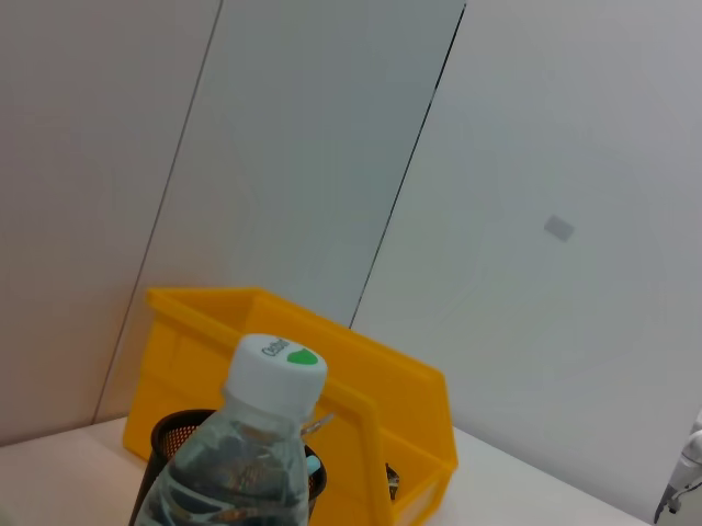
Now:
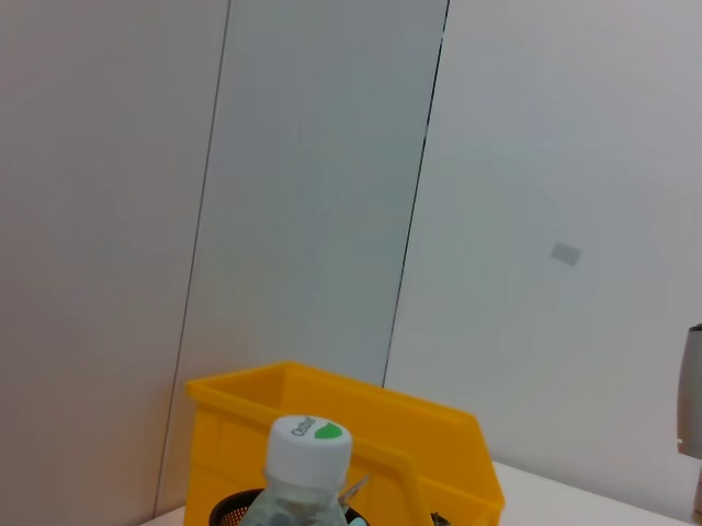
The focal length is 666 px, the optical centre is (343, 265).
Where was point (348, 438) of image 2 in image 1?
[323, 368]
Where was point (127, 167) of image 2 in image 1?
[118, 39]
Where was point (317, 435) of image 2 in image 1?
[290, 359]
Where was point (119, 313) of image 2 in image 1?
[85, 201]
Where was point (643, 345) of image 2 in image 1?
[618, 333]
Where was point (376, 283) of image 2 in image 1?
[361, 225]
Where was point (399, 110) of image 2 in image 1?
[418, 46]
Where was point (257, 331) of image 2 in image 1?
[231, 251]
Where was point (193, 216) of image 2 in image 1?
[183, 111]
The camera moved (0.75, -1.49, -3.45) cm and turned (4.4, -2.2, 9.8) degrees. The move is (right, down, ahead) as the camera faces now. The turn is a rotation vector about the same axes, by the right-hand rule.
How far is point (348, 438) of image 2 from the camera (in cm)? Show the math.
Same point in image 1: (323, 368)
Lens distortion: small
Without the rotation = (323, 368) rotated by (-4.4, 2.2, -9.8) degrees = (371, 421)
Shift in x = 371 − 348 = 23 px
Pixels from centre = 371 − 343 = 28 px
Depth = (focal length × move right − pixels from centre × move ahead) / shift = (666 × 0.75 − 28 × (-3.45)) / 23 = (499.5 − (-96.6)) / 23 = 596.1 / 23 = 25.9 cm
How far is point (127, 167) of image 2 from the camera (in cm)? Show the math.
Same point in image 1: (118, 39)
Lens distortion: small
Without the rotation = (118, 39) rotated by (-4.4, 2.2, -9.8) degrees = (121, 135)
Shift in y = 135 − 167 = -32 px
Pixels from centre = 135 − 265 = -130 px
Depth = (focal length × move down − pixels from centre × move ahead) / shift = (666 × (-1.49) − (-130) × (-3.45)) / (-32) = (-992.34 − 448.5) / (-32) = -1440.84 / (-32) = 45.0 cm
